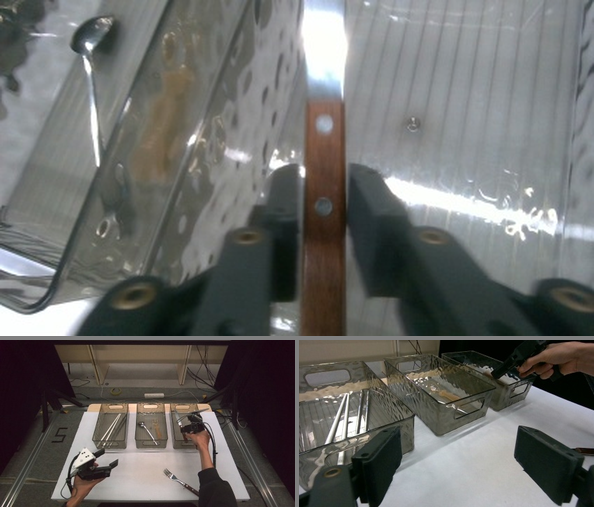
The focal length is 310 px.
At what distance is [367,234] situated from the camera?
0.074 meters

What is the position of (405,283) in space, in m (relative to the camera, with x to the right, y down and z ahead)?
(0.024, 0.025, 0.066)

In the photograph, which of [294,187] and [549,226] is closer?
[294,187]

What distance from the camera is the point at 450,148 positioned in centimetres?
16.3

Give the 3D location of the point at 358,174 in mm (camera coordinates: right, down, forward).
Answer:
(18, 2, 89)

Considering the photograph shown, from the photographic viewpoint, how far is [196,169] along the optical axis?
0.369ft

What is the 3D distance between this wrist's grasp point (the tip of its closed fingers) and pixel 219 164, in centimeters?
4.4

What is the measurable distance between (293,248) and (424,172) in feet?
0.383

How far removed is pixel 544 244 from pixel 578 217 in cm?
1.8

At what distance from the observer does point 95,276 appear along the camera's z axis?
108 millimetres

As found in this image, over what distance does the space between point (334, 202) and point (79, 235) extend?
0.308 feet

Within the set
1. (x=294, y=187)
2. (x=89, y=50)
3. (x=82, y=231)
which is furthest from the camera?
(x=89, y=50)

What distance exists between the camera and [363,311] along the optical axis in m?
0.150

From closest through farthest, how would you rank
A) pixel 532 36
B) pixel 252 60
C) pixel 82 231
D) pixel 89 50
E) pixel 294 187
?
pixel 294 187 < pixel 82 231 < pixel 252 60 < pixel 532 36 < pixel 89 50

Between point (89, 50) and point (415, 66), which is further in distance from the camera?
point (89, 50)

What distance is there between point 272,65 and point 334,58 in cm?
7.5

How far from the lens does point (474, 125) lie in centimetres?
16.4

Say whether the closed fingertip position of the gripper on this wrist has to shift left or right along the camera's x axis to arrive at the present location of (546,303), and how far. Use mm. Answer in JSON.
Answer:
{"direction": "right", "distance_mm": 35}

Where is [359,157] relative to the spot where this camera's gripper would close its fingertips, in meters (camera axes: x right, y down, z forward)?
(0.027, -0.013, 0.060)

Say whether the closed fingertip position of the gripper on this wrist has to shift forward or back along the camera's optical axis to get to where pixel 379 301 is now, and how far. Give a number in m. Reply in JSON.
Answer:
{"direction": "forward", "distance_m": 0.037}

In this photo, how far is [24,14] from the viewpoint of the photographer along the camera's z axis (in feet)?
0.678

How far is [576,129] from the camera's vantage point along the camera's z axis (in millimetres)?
147

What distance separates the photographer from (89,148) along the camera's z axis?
21.4cm

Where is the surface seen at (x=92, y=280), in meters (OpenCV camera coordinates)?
(-0.075, 0.042, 0.112)

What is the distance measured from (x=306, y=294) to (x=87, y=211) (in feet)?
0.282

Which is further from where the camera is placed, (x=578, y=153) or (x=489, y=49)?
(x=489, y=49)
